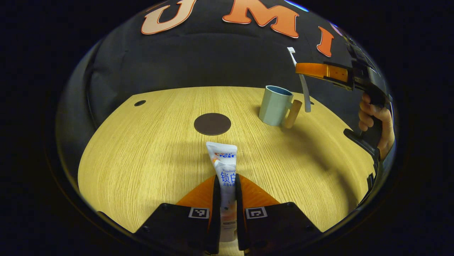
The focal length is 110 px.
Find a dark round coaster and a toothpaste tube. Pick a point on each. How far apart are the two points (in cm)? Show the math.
Dark round coaster: pixel (211, 123), depth: about 29.7 cm
Toothpaste tube: pixel (221, 151), depth: about 15.1 cm
Difference across the image: about 6.3 cm
Depth difference = 29.7 - 15.1 = 14.6 cm
Total distance = sqrt(difference across the image^2 + depth difference^2) = sqrt(6.3^2 + 14.6^2) = 15.9 cm
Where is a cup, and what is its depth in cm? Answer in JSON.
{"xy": [278, 96], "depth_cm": 24.8}
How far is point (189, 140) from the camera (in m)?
0.25
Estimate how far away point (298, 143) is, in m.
0.26
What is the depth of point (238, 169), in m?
0.20
